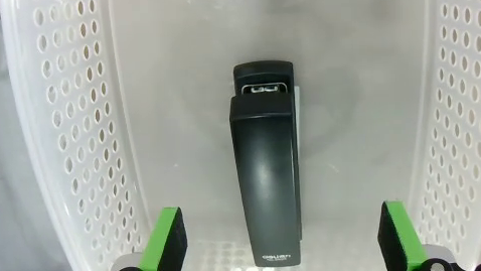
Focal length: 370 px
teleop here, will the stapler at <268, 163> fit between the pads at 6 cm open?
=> Yes.
